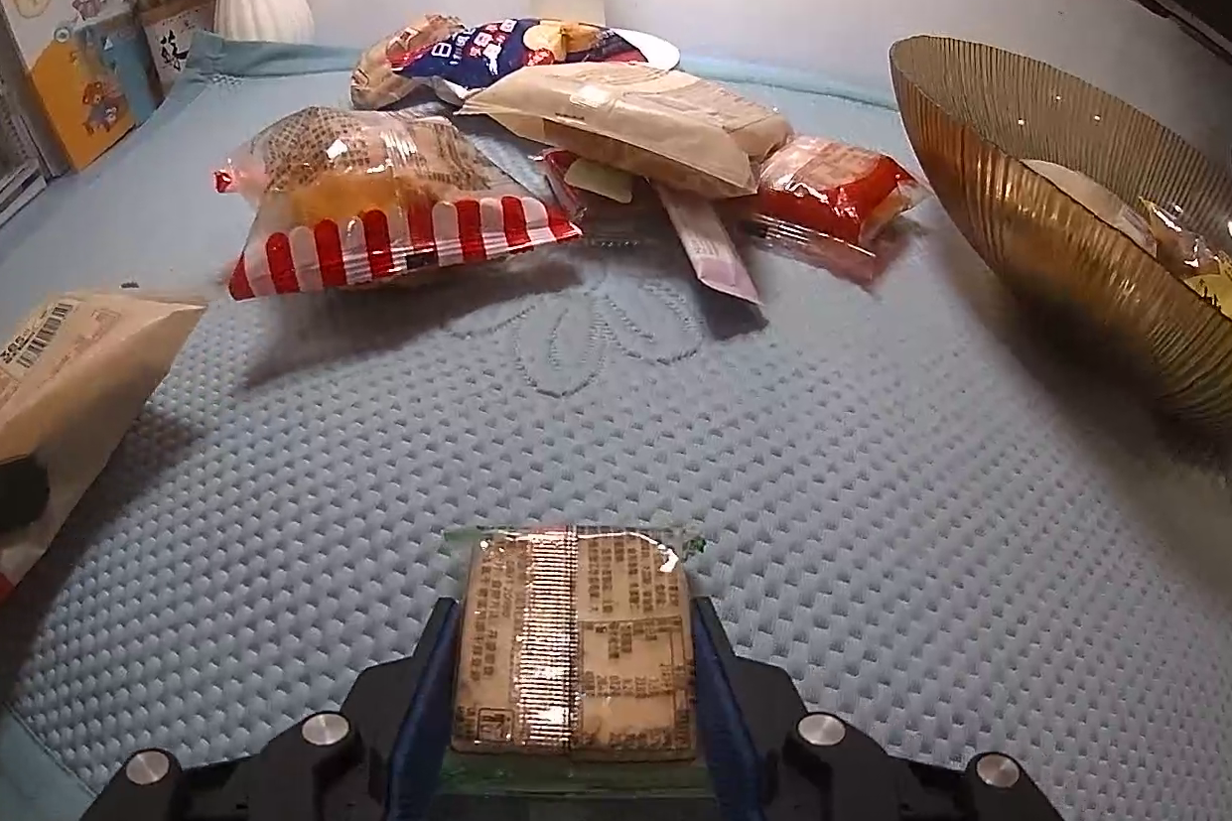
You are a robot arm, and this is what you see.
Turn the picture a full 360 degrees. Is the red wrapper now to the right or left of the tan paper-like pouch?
right

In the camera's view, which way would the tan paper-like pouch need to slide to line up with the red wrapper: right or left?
right

